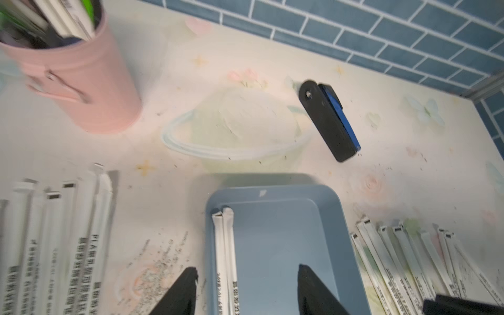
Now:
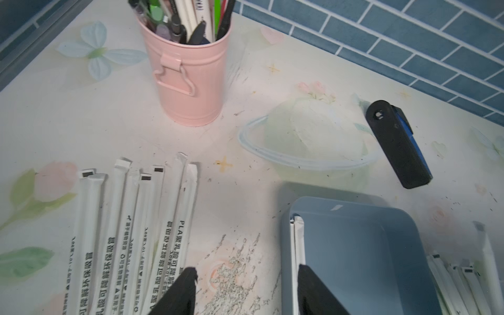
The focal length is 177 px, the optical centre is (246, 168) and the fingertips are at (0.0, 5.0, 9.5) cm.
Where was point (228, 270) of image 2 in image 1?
[153, 275]
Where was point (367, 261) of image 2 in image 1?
[299, 238]
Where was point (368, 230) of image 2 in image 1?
[299, 208]
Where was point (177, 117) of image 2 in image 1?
[87, 127]
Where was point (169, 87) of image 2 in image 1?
[53, 97]
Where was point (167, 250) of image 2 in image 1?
[81, 267]
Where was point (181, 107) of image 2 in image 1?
[84, 116]
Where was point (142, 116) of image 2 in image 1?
[47, 131]
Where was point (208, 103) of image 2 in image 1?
[112, 108]
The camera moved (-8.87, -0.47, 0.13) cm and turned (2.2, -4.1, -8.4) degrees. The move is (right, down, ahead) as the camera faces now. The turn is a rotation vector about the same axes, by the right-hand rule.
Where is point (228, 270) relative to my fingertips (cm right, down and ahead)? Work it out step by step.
Same point in image 1: (153, 275)
Lens distortion: small
With the camera's turn undone = (153, 275) rotated by (-2.2, 4.1, 8.4) degrees = (152, 266)
Shift in x = 152 - 228 = -76 px
Pixels from centre = 152 - 246 = -94 px
Depth = (focal length · move right - pixels from centre · move ahead) / shift = (177 · (-8.87) - (-94) · 0.13) / (-76) = (-1569.99 - (-12.22)) / (-76) = -1557.77 / (-76) = 20.5 cm
Right of the camera ≈ -2.0 cm
Down from the camera ≈ 11.1 cm
Offset = (right, down, depth) - fingertips = (-2.0, 11.1, 20.5) - (0.0, 5.0, 9.5) = (-2.0, 6.1, 11.0) cm
Between the fingers? no
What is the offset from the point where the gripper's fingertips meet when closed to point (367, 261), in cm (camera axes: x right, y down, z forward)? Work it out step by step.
Same point in image 1: (299, 238)
Lens distortion: small
With the camera's turn undone = (299, 238) rotated by (-2.2, 4.1, 8.4) degrees = (302, 256)
Shift in x = 302 - 367 = -65 px
Pixels from centre = 302 - 246 = 56 px
Depth = (focal length · move right - pixels from centre · move ahead) / shift = (177 · (-8.87) - 56 · 0.13) / (-65) = (-1569.99 - 7.28) / (-65) = -1577.27 / (-65) = 24.3 cm
Right of the camera ≈ 16.7 cm
Down from the camera ≈ 11.9 cm
Offset = (right, down, depth) - fingertips = (16.7, 11.9, 24.3) - (0.0, 5.0, 9.5) = (16.7, 6.9, 14.8) cm
Between the fingers? no
